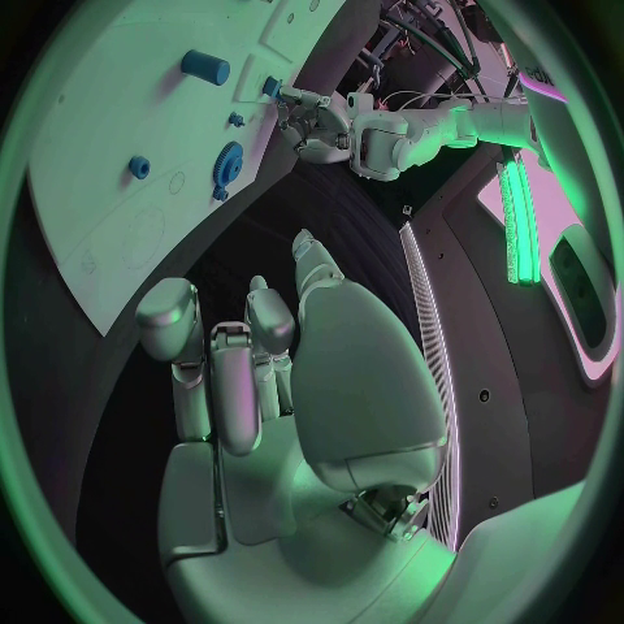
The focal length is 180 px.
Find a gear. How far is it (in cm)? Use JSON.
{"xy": [228, 161], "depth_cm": 20.4}
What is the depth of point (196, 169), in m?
0.168
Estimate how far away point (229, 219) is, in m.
0.382
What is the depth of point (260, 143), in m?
0.284
